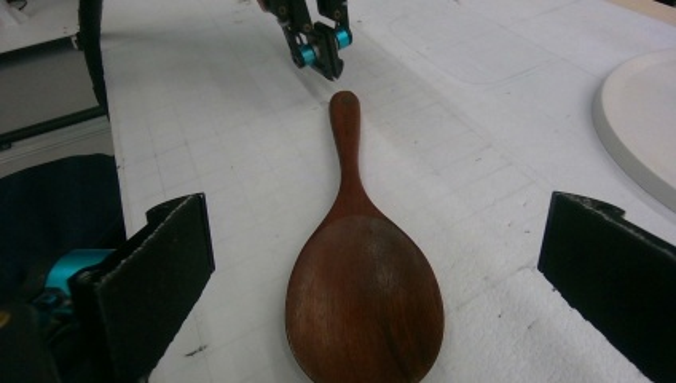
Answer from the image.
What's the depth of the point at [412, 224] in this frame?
0.21 m
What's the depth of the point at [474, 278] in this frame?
0.18 m
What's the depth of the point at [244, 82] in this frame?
0.31 m
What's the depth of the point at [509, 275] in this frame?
0.18 m
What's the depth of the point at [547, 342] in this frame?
0.16 m
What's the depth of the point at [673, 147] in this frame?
0.21 m
